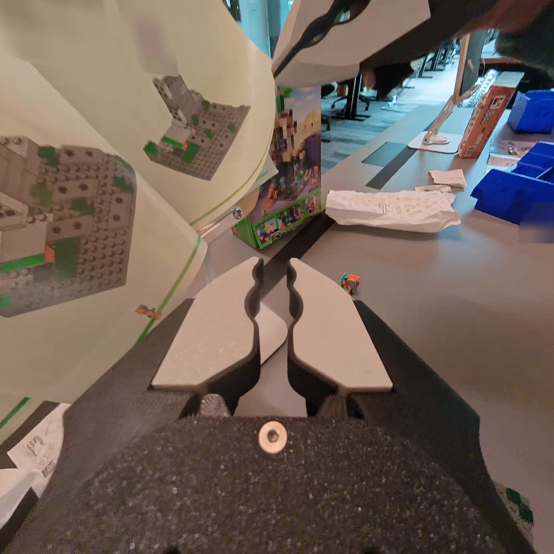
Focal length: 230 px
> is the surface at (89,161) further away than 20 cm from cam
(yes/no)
No
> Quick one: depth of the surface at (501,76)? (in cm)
76.7 cm
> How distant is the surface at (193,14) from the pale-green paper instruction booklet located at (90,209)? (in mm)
213 mm
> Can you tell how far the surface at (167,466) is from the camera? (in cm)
4.5 cm
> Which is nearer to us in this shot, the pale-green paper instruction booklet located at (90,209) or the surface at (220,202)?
The pale-green paper instruction booklet located at (90,209)
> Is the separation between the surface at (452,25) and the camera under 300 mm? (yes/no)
Yes
